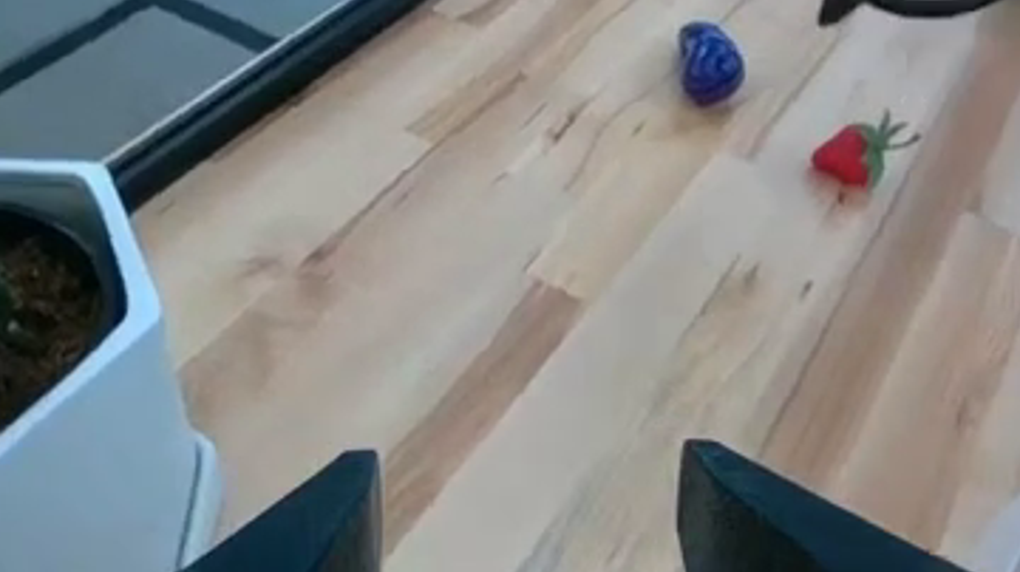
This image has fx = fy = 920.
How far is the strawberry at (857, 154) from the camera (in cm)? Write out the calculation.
Actual span ≈ 4.3 cm
Edges: (834, 179), (890, 119)
Span in the image = sqrt((890 - 834)^2 + (179 - 119)^2) = 82 px
Distance = focal length * actual span / span in the image = 920 * 4.3 / 82 = 48.2 cm
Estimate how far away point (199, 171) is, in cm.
50.8
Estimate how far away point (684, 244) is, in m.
0.480
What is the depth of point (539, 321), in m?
0.442
